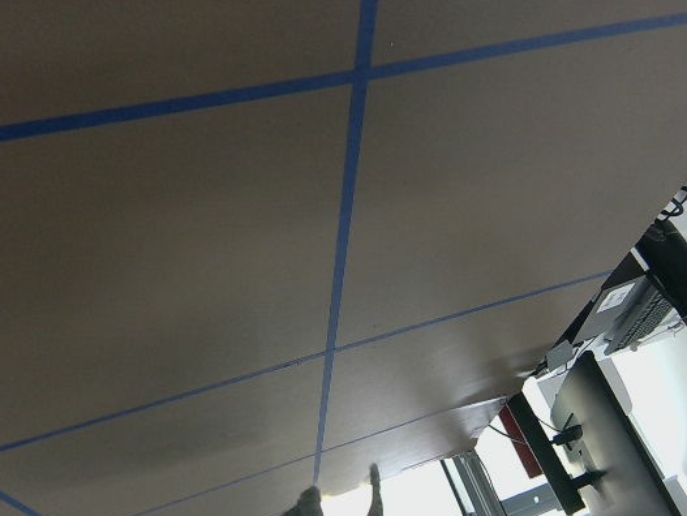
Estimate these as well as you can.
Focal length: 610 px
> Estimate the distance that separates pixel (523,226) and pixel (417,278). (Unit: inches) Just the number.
4.6
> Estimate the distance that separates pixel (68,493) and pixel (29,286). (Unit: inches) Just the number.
18.2
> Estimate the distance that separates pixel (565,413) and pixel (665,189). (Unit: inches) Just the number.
25.4
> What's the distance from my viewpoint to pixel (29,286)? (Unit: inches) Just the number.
16.7
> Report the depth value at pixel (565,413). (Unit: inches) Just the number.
45.8
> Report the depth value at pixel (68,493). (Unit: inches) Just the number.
30.3
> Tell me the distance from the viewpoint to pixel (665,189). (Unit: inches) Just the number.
25.6
